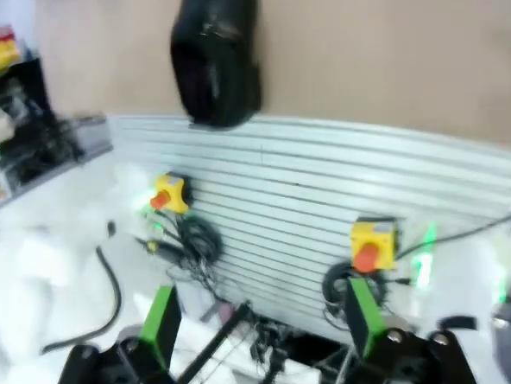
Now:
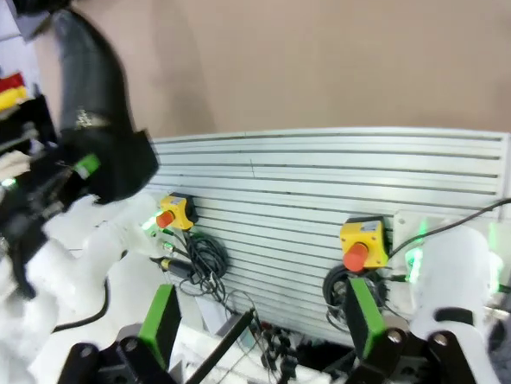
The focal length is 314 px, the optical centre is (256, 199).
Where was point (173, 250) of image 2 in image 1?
[164, 232]
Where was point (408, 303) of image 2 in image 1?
[408, 304]
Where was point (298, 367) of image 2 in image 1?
[287, 360]
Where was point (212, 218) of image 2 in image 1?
[210, 202]
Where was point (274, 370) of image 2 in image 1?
[262, 362]
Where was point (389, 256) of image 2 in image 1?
[396, 258]
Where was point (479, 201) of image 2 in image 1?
[491, 212]
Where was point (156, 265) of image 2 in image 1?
[142, 247]
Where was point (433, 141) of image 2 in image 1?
[455, 148]
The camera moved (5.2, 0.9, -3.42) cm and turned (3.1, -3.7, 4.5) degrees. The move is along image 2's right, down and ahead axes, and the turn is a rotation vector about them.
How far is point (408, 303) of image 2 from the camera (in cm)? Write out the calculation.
In image 1: (408, 304)
Lens distortion: too large to triangulate
Estimated depth: about 57.4 cm
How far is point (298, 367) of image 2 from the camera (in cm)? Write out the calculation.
In image 1: (287, 360)
Lens distortion: too large to triangulate
Estimated depth: about 76.5 cm
